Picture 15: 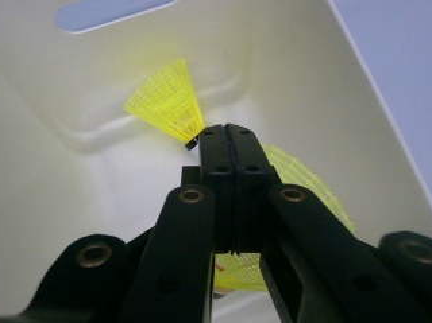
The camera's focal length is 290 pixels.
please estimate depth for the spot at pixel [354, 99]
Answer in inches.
5.7

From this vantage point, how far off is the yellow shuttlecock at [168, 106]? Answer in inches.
8.9

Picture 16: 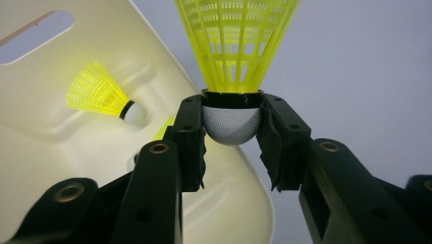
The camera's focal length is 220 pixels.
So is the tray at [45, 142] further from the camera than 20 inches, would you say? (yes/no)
no

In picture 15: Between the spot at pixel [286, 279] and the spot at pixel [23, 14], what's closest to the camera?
spot at pixel [286, 279]

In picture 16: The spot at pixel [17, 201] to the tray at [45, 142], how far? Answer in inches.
3.0

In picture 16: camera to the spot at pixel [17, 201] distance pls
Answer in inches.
10.5

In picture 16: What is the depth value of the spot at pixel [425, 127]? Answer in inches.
11.3

